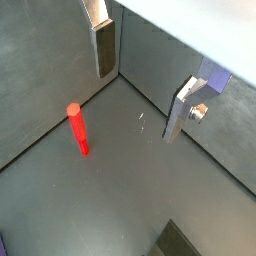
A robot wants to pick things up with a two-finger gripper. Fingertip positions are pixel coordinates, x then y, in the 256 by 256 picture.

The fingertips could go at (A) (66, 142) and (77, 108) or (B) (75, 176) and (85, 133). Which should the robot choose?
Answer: A

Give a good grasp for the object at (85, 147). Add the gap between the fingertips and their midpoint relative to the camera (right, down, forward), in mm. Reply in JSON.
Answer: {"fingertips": [[65, 130], [89, 119]], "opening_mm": 43, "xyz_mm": [-82, -5, 273]}

